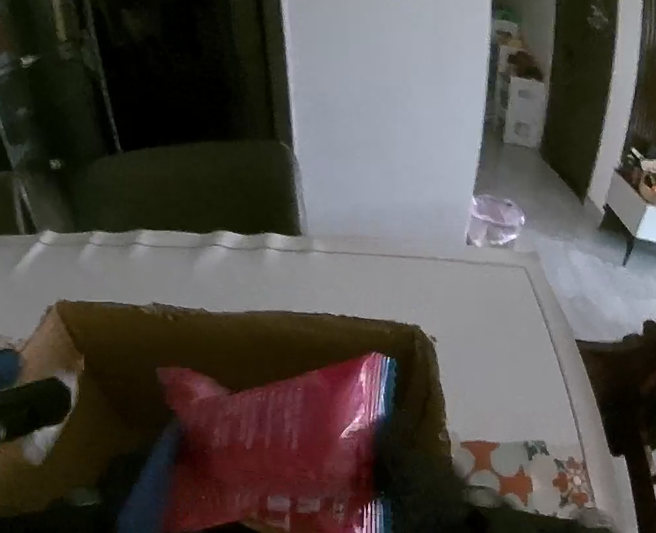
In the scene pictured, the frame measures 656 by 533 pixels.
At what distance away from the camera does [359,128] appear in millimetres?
1215

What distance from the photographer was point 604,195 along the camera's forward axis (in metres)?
2.016

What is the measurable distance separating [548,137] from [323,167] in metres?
2.448

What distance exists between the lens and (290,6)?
99.3 centimetres

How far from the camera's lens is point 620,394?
44.0cm

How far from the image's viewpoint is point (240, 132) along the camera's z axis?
1.436 metres

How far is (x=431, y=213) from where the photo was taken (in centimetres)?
137.6

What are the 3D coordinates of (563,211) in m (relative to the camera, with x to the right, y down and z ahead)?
(1.481, -0.375, 2.222)

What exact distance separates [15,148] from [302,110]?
1.379 metres

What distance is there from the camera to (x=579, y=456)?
28.2cm

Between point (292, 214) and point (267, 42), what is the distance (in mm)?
805

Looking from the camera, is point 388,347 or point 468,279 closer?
point 388,347

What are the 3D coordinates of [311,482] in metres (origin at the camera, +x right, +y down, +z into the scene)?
(-0.003, 0.058, 0.098)

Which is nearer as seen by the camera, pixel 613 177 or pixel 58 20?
pixel 58 20

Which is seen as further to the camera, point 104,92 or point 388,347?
point 104,92

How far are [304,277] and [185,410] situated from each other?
0.369m

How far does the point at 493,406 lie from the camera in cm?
33.1

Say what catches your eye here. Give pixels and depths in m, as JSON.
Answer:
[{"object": "puffy pink-red snack packet", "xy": [282, 447], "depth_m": 0.102}]
